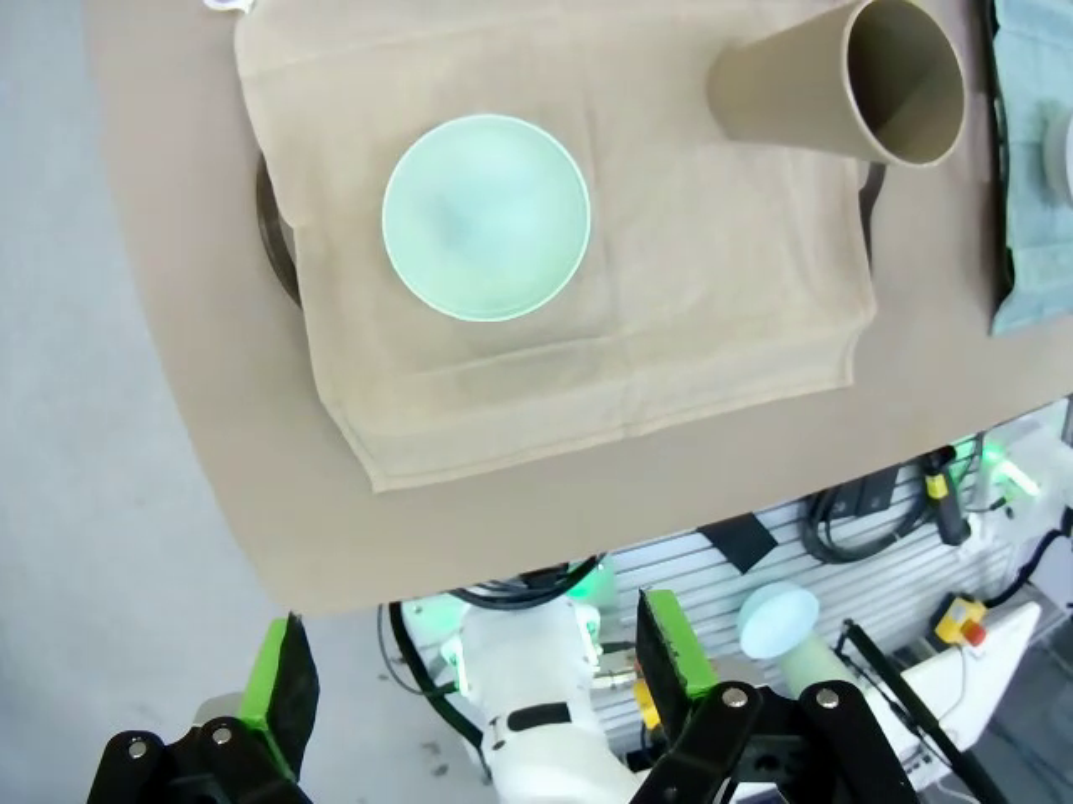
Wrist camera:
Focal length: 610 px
- How wide is the mint bowl seen at column 487, row 216, so I know how far to open the claw? (Unit: centimeters) Roughly is fine. Digits only.
= 12
- Which is closer to the camera if you compare the mint bowl seen at column 487, row 216 and the tan cup seen at column 847, row 82?
= tan cup
